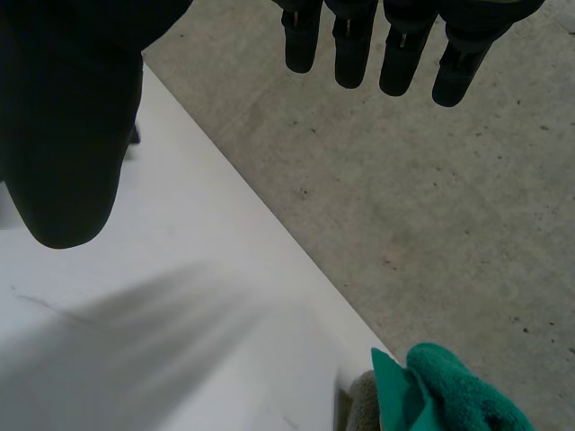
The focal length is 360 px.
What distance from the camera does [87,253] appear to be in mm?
269

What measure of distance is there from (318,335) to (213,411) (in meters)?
0.24

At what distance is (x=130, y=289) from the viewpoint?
0.909ft

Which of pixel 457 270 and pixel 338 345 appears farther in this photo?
pixel 457 270

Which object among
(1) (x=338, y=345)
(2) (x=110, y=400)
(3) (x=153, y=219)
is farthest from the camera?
(1) (x=338, y=345)

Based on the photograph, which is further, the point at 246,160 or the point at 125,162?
the point at 246,160

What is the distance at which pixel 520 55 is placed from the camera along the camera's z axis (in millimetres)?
569

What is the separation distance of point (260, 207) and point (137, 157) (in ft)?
0.92

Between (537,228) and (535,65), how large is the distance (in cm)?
26.4

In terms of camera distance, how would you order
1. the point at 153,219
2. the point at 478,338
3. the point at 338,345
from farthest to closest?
1. the point at 478,338
2. the point at 338,345
3. the point at 153,219

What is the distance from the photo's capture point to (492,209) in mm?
598

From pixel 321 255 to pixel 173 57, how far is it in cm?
52.0

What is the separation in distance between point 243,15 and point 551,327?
2.602 ft

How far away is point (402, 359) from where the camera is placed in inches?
25.97

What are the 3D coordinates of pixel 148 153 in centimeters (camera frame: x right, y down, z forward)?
(-17.8, -7.7, 46.4)

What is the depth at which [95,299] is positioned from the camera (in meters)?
0.25

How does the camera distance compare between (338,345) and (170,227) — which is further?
(338,345)

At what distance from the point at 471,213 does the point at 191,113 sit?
576 mm

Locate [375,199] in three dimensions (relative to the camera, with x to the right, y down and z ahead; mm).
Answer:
(169, -24, 653)

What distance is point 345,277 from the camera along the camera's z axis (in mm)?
681

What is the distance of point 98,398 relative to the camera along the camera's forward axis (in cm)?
20.2

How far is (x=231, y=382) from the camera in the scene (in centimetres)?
29.0

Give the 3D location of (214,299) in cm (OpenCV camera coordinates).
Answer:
(-7.0, 8.6, 35.2)
